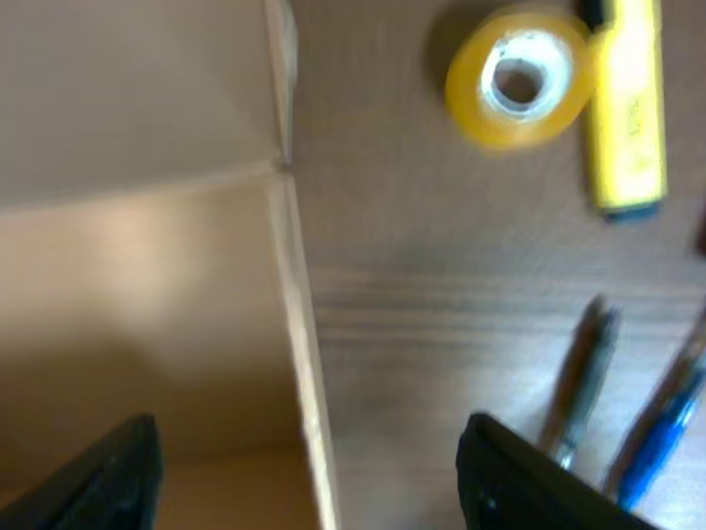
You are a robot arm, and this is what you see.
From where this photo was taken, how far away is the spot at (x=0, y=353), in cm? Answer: around 22.5 cm
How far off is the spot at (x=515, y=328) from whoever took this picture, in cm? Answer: around 24.4 cm
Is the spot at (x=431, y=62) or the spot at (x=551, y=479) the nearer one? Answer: the spot at (x=551, y=479)
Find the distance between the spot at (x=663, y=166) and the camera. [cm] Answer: around 23.6 cm
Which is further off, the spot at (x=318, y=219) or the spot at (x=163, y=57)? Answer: the spot at (x=318, y=219)
